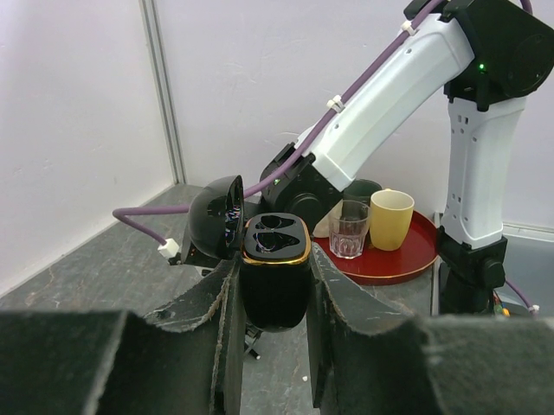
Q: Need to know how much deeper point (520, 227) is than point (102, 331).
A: Something like 0.702 meters.
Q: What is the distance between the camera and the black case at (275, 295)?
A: Roughly 0.119 meters.
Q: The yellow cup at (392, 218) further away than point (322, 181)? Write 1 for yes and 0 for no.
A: 1
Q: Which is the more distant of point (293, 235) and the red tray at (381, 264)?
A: The red tray at (381, 264) is deeper.
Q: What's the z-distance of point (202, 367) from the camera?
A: Its depth is about 0.052 meters.
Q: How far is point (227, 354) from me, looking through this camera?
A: 0.075 meters from the camera.
